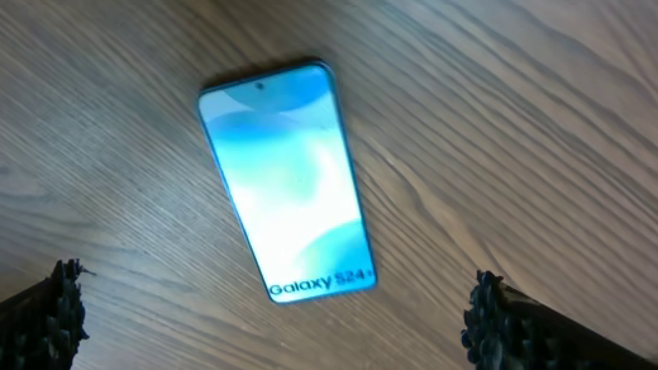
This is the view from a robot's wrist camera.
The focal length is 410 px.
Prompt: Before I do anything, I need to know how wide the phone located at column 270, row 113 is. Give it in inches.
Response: Approximately 2.9 inches.

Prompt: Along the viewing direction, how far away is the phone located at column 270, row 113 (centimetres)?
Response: I'd say 22.3 centimetres.

